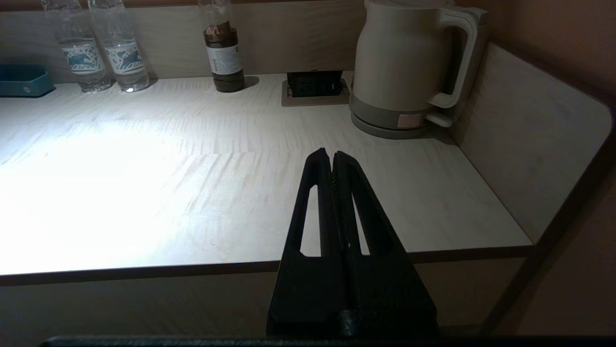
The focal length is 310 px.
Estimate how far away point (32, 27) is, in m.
0.639
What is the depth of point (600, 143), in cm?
25.3
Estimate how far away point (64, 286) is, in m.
0.324
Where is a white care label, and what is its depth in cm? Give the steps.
Pixel: (225, 64)
Edge pixels: (210, 62), (239, 56)
Size in pixels = √((239 − 210)² + (62 − 56)²) = 30 px
Real size ≈ 5.9 cm
Depth = focal length × real size ÷ size in pixels = 310 × 5.9 ÷ 30 = 61.0 cm
